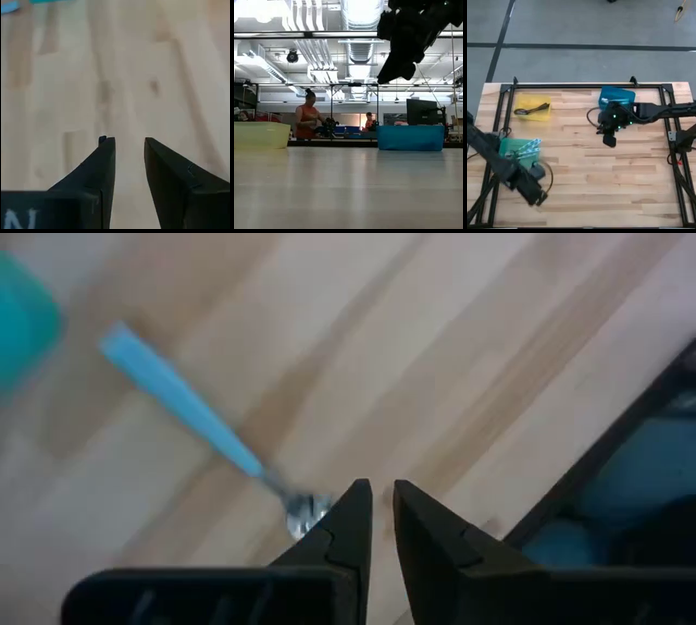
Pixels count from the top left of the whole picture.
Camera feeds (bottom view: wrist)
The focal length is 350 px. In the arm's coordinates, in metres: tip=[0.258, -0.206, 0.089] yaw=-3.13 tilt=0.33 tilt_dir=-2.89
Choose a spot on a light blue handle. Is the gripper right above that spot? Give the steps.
Light blue handle: pixel (186, 402)
Where the gripper would land: (317, 423)
Offset right in the image ~ -0.064 m
Offset up in the image ~ 0.018 m
Image right, in the arm's axes = (cos(yaw), sin(yaw)) = (cos(-3.13), sin(-3.13)) = (-1.000, -0.012)
Image up, in the arm's axes = (-sin(yaw), cos(yaw)) = (0.012, -1.000)
Move = offset right * image right + offset up * image up = -0.064 * (-1.000, -0.012) + 0.018 * (0.012, -1.000) = (0.064, -0.017) m
Goal = tip + move = (0.258, -0.206) + (0.064, -0.017) = (0.322, -0.223) m
Length of the move = sqrt(0.064**2 + (-0.017)**2) = 0.066 m
Lined up (within 0.02 m)? 0.066 >= 0.02, so no
